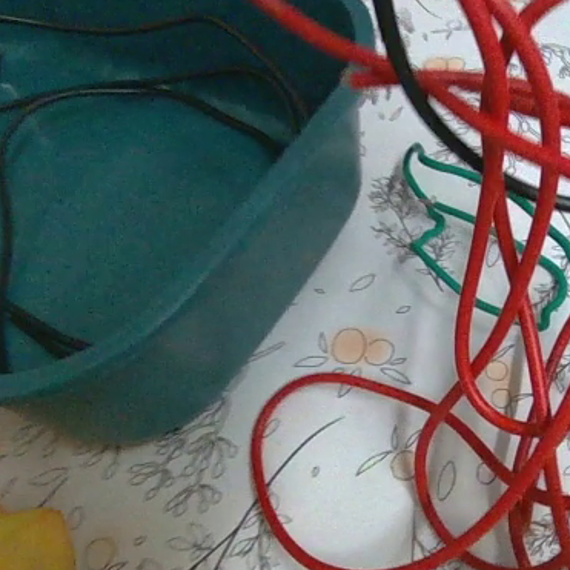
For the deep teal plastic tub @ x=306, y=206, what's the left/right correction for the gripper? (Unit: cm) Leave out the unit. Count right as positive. -1.6
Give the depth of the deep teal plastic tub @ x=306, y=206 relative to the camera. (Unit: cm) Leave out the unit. 16.8
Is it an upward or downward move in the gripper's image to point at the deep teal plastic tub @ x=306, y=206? up
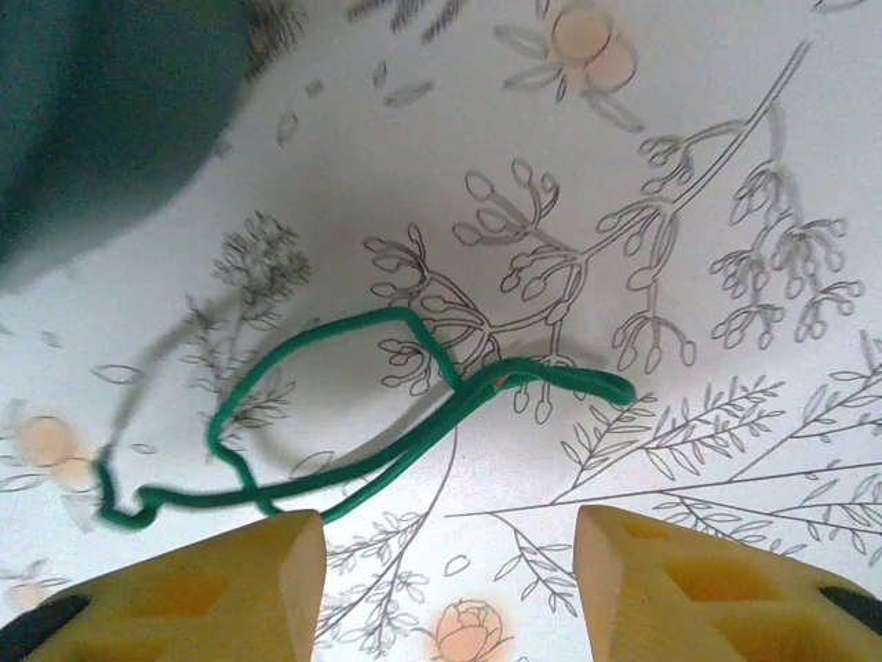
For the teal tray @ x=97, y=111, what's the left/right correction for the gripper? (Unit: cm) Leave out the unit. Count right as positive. -6.6
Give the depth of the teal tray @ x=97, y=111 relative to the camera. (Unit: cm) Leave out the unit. 9.9
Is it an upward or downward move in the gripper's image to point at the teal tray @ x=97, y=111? up
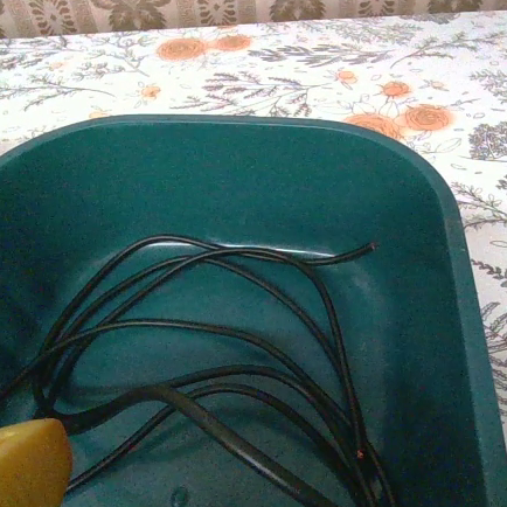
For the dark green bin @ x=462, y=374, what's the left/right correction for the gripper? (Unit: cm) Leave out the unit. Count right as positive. 4.0
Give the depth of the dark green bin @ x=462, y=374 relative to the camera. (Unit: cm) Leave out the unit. 11.0
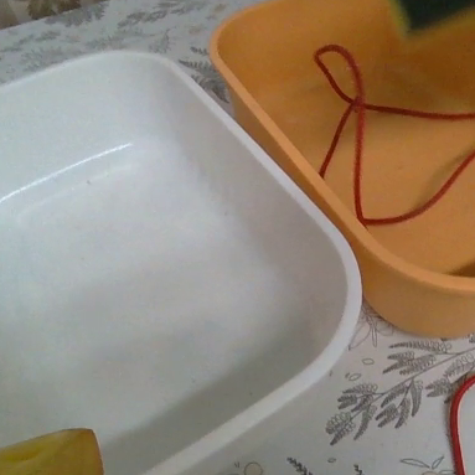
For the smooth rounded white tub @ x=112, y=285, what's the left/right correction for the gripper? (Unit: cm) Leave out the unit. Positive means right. -9.7
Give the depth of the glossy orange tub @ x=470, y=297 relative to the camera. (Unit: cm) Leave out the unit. 18.2
